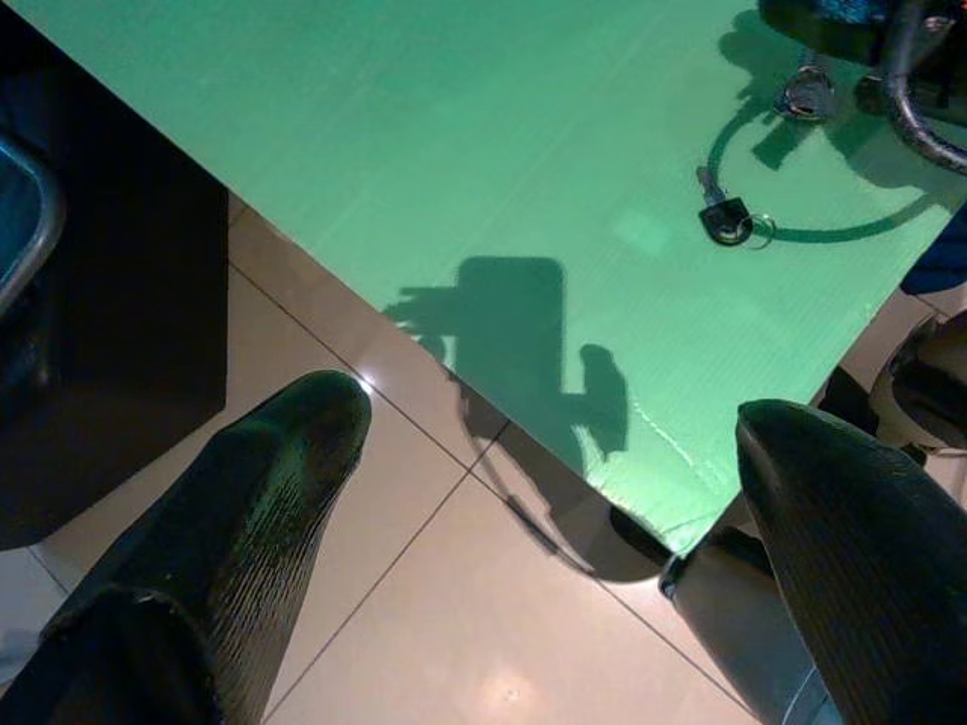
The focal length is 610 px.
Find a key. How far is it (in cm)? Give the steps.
Position in the image: (727, 219)
Endpoints: (696, 169), (740, 242)
Size in the image = √((740 - 696)² + (242 - 169)²) = 85 px
Real size ≈ 3.9 cm
Depth = focal length × real size / size in the image = 610 × 3.9 / 85 = 28.0 cm
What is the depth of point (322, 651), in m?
0.812
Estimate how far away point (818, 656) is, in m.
0.075
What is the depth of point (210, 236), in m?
0.853
